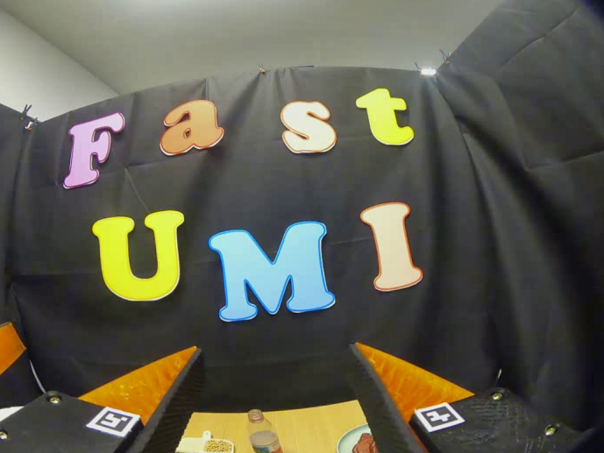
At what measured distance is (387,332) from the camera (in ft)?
2.779

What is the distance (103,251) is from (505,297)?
4.603 feet

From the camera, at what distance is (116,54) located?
5.220ft

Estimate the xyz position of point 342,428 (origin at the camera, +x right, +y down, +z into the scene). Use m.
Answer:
(0.130, 0.620, 0.578)

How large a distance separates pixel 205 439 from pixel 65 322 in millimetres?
687

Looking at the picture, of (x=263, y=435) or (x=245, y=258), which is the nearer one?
(x=263, y=435)

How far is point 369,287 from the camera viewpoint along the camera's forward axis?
88.3cm

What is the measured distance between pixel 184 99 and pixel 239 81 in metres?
0.253

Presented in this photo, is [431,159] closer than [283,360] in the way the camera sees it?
No

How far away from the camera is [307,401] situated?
30.46 inches

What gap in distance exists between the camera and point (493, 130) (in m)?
0.886

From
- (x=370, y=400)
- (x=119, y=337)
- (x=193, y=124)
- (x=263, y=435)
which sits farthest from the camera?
(x=193, y=124)

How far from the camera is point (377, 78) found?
3.823 feet

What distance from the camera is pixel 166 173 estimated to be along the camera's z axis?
0.879 m

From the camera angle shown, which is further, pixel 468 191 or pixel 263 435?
pixel 468 191

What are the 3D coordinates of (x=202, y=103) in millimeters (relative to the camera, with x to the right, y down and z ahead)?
(-377, -553, 968)

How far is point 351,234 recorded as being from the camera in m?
0.927

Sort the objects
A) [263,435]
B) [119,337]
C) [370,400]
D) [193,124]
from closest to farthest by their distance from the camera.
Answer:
1. [370,400]
2. [263,435]
3. [119,337]
4. [193,124]

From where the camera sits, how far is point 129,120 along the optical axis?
911 millimetres

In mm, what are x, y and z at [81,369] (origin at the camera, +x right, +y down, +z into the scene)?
(-813, 618, 680)

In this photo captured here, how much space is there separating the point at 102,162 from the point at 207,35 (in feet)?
5.622

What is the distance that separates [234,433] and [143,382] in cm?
76.8

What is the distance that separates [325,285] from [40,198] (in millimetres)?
1129
